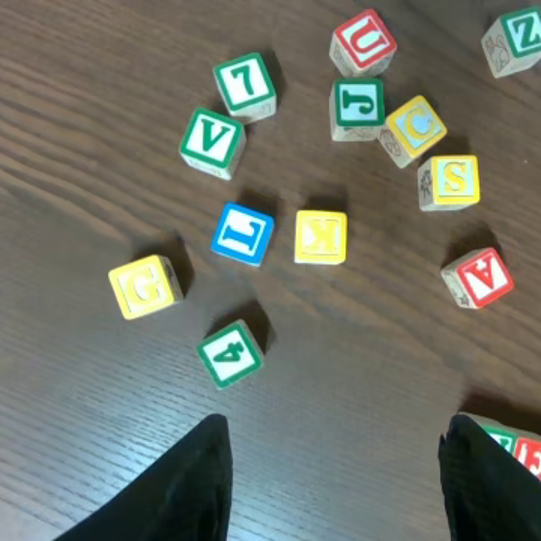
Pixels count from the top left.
I want to know the distance between the gripper fingertips and the pale-yellow-topped cube at column 320, row 224. Report lengths in centimeters.
Answer: approx 20.7 cm
